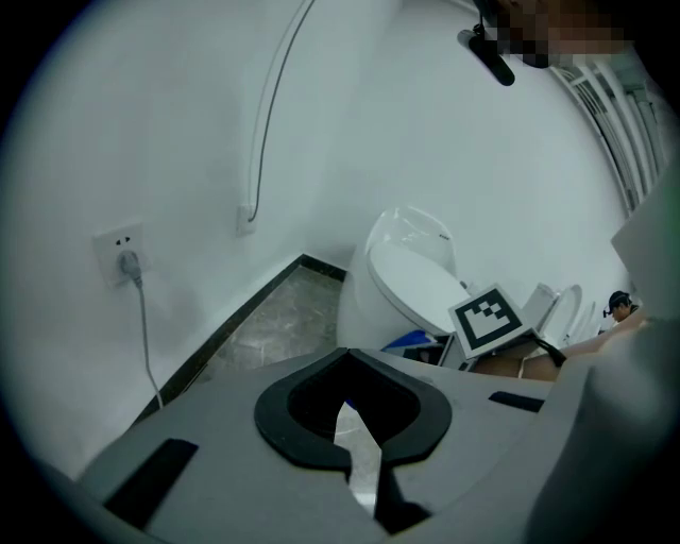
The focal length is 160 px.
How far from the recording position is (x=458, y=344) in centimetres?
13.1

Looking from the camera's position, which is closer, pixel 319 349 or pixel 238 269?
pixel 238 269

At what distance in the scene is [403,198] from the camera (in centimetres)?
88.3

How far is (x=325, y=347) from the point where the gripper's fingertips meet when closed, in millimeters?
596

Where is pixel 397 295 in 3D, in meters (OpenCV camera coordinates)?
(0.108, 0.049, 0.307)

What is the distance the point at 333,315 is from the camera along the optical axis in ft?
2.717

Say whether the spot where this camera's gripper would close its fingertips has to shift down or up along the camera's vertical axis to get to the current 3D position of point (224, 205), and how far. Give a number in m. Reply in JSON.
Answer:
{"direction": "up", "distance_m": 0.218}

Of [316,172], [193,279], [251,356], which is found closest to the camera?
[193,279]

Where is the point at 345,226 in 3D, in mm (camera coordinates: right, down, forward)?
(15, -285, 1002)

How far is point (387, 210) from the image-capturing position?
62.5 centimetres

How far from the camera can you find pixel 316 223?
101.7 cm

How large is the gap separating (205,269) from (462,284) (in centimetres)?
121.7

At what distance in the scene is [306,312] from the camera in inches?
30.31

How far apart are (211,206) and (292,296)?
612mm

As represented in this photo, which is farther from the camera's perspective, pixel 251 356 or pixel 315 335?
pixel 315 335

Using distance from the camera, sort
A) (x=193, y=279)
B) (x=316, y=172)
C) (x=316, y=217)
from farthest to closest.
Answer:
(x=316, y=217) > (x=316, y=172) > (x=193, y=279)

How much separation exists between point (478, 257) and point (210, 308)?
146.8 centimetres

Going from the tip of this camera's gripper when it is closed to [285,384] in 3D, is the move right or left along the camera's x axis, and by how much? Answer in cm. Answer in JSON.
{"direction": "left", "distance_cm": 3.5}

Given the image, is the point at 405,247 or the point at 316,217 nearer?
the point at 405,247

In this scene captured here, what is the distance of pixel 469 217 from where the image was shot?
85.1 centimetres

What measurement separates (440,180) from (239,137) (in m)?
1.003

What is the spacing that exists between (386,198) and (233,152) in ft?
2.693

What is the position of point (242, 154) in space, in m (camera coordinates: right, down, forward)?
(-0.250, -0.290, 0.308)

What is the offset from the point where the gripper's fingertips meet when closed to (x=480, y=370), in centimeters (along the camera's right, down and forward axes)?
(11.2, 3.3, -0.9)

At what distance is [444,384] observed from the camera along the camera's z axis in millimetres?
60

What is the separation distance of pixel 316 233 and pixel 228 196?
28.51 inches

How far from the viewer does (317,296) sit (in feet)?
2.978
